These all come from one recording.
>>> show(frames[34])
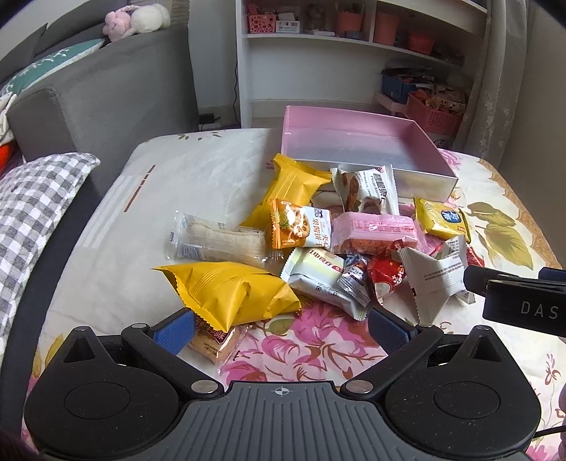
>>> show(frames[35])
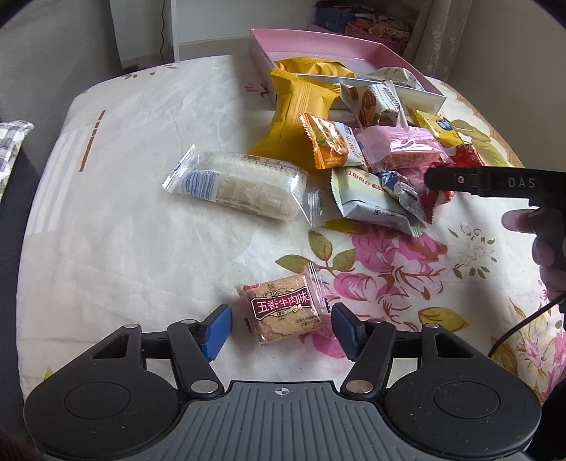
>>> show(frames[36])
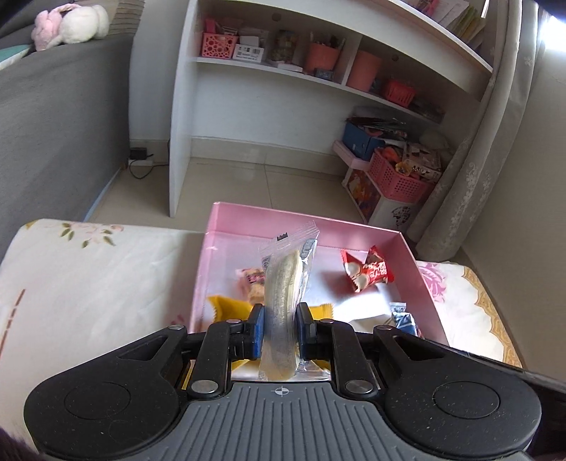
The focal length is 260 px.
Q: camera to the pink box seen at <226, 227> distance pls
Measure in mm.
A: 313
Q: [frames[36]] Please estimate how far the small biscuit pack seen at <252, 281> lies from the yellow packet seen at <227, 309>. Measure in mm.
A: 48
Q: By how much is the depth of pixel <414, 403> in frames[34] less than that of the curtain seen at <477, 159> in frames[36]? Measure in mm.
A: 545
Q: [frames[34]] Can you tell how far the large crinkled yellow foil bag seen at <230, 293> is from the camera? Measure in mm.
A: 153
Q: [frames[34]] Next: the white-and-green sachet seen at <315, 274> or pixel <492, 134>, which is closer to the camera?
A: white-and-green sachet seen at <315, 274>
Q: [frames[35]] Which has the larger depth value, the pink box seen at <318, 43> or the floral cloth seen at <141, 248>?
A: pink box
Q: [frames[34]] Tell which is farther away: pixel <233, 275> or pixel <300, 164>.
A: pixel <300, 164>
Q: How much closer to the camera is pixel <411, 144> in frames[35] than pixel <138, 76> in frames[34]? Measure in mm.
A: 284
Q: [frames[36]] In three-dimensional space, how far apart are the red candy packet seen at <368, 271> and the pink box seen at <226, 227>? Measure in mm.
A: 175
